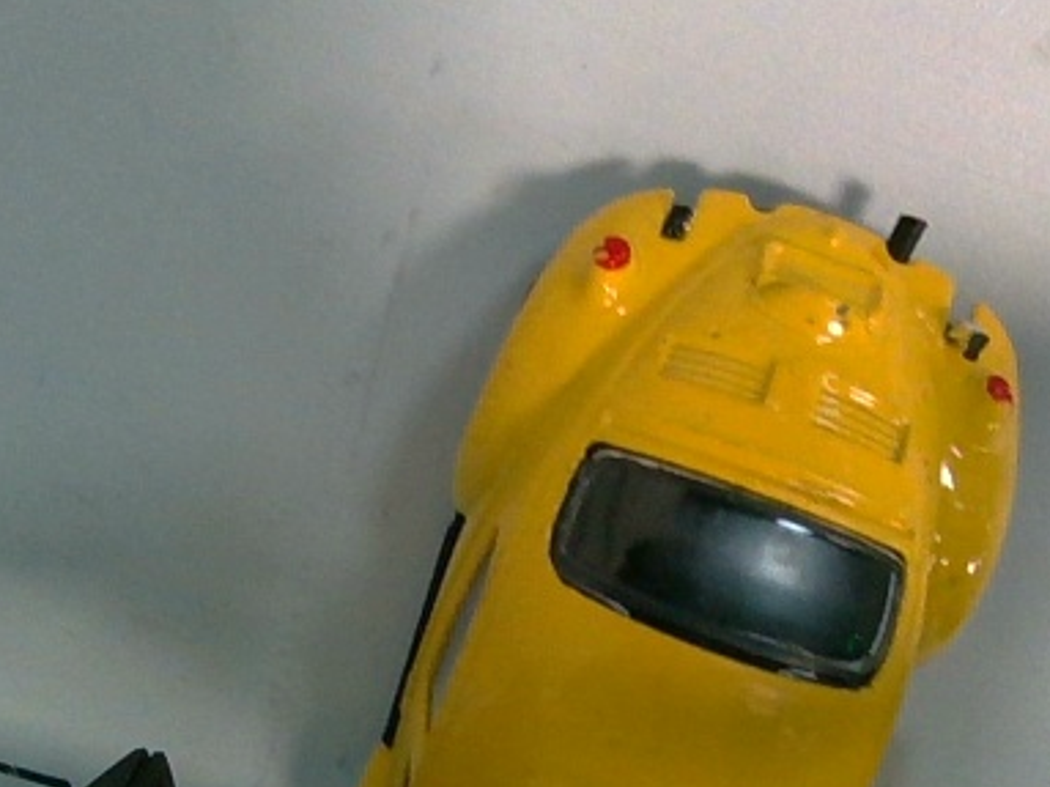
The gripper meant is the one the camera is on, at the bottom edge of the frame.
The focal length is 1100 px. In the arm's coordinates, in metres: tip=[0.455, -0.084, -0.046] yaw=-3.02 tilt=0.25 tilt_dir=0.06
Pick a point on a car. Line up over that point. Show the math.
Car: at (678, 651)
Spot straight below the gripper: (593, 759)
Gap right in the image ≈ 0.006 m
Gap up in the image ≈ 0.019 m
Image right, in the arm's axes = (cos(yaw), sin(yaw)) = (cos(-3.02), sin(-3.02)) = (-0.993, -0.121)
Image up, in the arm's axes = (-sin(yaw), cos(yaw)) = (0.121, -0.993)
Move = gap right × image right + gap up × image up = 0.006 × (-0.993, -0.121) + 0.019 × (0.121, -0.993) = (-0.004, -0.020) m
Goal = tip + move = (0.455, -0.084) + (-0.004, -0.020) = (0.451, -0.104) m
Distance to move = √((-0.004)² + (-0.020)²) = 0.02040 m
Lined up before the move (within 0.02 m)? 0.02040 ≥ 0.02, so no
